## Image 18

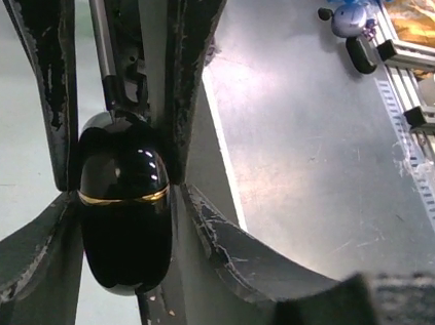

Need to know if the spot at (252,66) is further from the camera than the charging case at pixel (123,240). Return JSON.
{"estimate": true}
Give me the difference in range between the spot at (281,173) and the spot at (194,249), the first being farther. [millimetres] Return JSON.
{"estimate_mm": 418}
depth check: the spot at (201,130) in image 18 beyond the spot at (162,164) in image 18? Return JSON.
{"estimate": true}
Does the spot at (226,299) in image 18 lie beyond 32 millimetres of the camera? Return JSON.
{"estimate": true}
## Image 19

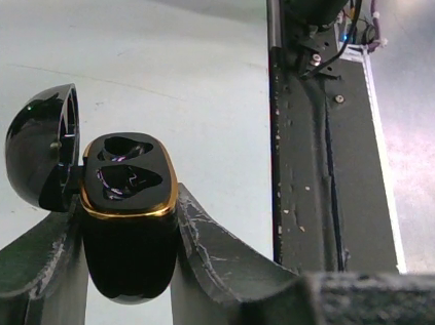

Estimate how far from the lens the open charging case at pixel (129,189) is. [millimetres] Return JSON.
{"estimate_mm": 106}
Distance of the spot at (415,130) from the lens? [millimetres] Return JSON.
{"estimate_mm": 557}
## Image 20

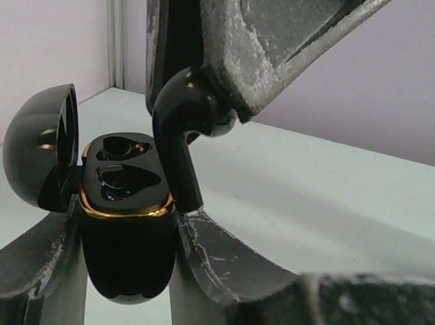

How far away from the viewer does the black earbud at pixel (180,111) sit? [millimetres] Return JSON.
{"estimate_mm": 86}
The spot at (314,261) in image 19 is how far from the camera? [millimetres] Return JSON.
{"estimate_mm": 431}
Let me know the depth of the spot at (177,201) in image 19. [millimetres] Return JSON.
{"estimate_mm": 107}
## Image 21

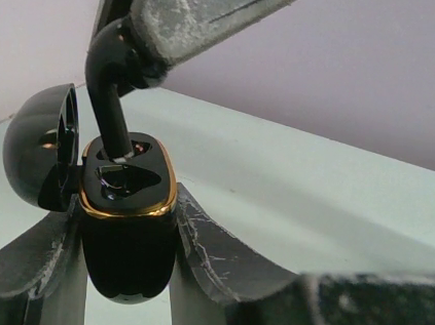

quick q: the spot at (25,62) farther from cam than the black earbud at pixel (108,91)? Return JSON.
{"estimate": true}
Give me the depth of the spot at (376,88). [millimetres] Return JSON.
{"estimate_mm": 753}
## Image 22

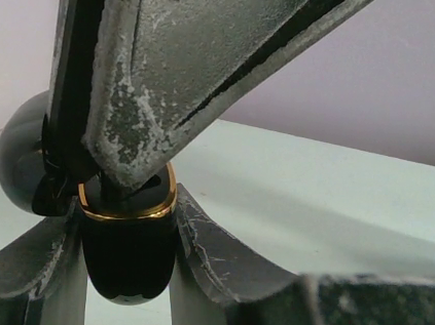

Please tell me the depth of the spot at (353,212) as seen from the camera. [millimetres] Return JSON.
{"estimate_mm": 607}
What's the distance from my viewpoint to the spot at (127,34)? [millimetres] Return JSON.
{"estimate_mm": 75}
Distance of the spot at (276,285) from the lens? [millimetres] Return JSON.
{"estimate_mm": 35}
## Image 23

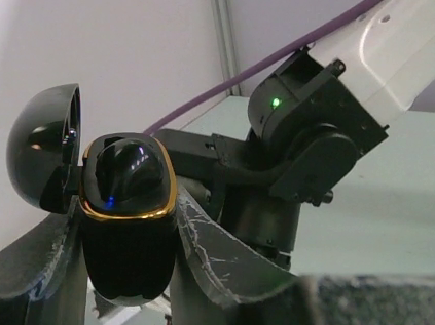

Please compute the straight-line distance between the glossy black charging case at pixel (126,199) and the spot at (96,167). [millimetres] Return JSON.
{"estimate_mm": 11}
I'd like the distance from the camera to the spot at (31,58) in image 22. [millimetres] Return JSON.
{"estimate_mm": 766}
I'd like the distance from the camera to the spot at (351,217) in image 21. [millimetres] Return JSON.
{"estimate_mm": 590}
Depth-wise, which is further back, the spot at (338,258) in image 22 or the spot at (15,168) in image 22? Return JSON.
{"estimate": "spot at (338,258) in image 22"}
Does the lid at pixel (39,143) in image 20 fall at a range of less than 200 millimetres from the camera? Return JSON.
{"estimate": true}
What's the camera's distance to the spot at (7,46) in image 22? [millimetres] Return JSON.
{"estimate_mm": 704}
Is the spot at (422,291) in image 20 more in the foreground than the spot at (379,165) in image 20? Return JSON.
{"estimate": true}
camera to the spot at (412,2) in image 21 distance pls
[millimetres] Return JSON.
{"estimate_mm": 678}
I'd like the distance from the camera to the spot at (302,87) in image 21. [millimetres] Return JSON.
{"estimate_mm": 800}
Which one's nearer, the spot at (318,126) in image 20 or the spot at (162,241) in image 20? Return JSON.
{"estimate": "spot at (162,241) in image 20"}
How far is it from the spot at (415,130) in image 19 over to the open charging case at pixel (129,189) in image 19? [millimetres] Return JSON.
{"estimate_mm": 515}
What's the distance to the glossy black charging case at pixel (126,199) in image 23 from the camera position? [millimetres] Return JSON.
{"estimate_mm": 95}
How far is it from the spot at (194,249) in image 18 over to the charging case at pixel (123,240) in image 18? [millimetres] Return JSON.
{"estimate_mm": 17}
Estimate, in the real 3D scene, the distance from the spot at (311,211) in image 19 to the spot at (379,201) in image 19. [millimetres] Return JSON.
{"estimate_mm": 81}
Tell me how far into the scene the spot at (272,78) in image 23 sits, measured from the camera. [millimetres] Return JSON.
{"estimate_mm": 322}
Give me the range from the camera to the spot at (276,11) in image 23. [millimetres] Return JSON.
{"estimate_mm": 930}
